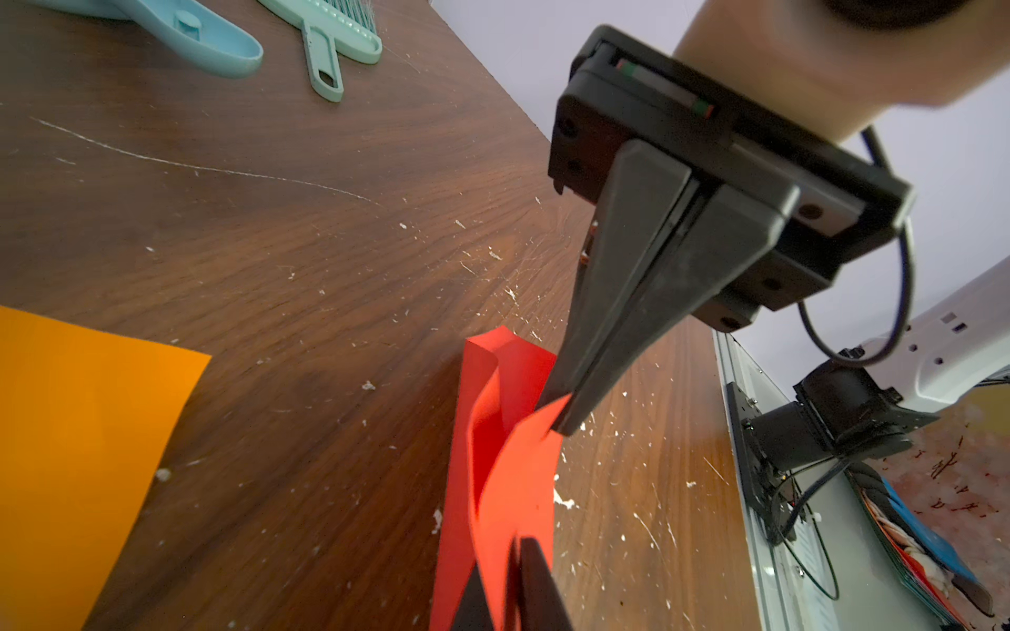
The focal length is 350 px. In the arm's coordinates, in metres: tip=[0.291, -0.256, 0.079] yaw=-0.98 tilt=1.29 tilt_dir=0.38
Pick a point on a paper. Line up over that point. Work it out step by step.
Paper: pixel (96, 390)
Going straight down, the gripper lands at: (411, 588)
Offset right in the picture ≈ -0.113 m
Offset up in the picture ≈ 0.037 m
Picture right, in the arm's axes = (cos(yaw), sin(yaw)) = (cos(-0.98), sin(-0.98)) = (0.557, -0.830)
Picture up, in the arm's axes = (-sin(yaw), cos(yaw)) = (0.830, 0.557)
Move = offset right * picture right + offset up * picture up = -0.113 * (0.557, -0.830) + 0.037 * (0.830, 0.557) = (-0.032, 0.114) m
New position = tip + move = (0.291, -0.256) + (-0.032, 0.114) = (0.259, -0.142) m
Distance to move = sqrt((-0.032)^2 + 0.114^2) = 0.118 m
Lined up before moving (within 0.02 m)? 0.118 >= 0.02, so no
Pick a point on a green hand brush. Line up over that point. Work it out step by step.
Green hand brush: pixel (334, 22)
Going straight down, the gripper lands at: (411, 588)
Offset right in the picture ≈ -0.152 m
Offset up in the picture ≈ 0.367 m
Picture right, in the arm's axes = (cos(yaw), sin(yaw)) = (cos(-0.98), sin(-0.98)) = (0.557, -0.830)
Picture up, in the arm's axes = (-sin(yaw), cos(yaw)) = (0.830, 0.557)
Move = offset right * picture right + offset up * picture up = -0.152 * (0.557, -0.830) + 0.367 * (0.830, 0.557) = (0.220, 0.331) m
New position = tip + move = (0.291, -0.256) + (0.220, 0.331) = (0.511, 0.075) m
Distance to move = sqrt(0.220^2 + 0.331^2) = 0.397 m
Lined up before moving (within 0.02 m)? 0.397 >= 0.02, so no
